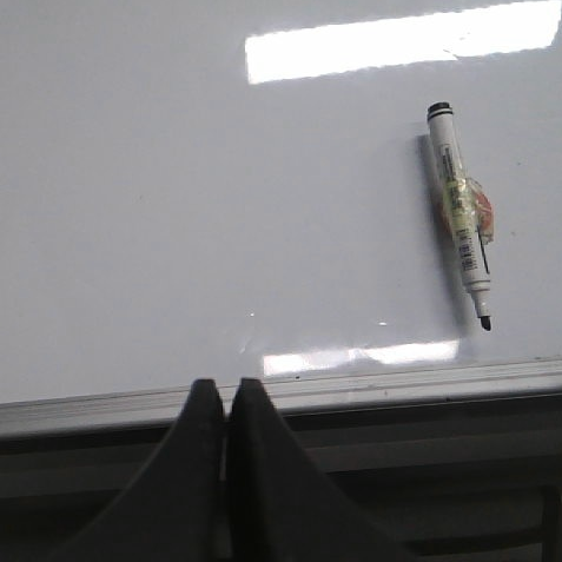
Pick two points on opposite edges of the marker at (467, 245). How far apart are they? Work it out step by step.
Real span ≈ 13.7 cm
Edges: (440, 102), (484, 329)
Apparent span = √((484 - 440)² + (329 - 102)²) = 231 px
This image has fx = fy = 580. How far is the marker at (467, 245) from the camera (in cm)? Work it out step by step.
Depth = focal length × real span / apparent span = 580 × 13.7 / 231 = 34.4 cm
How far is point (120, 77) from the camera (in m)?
0.394
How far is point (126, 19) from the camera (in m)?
0.407
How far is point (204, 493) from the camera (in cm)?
7.6
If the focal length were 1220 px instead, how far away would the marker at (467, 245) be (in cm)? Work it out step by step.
Depth = focal length × real span / apparent span = 1220 × 13.7 / 231 = 72.4 cm
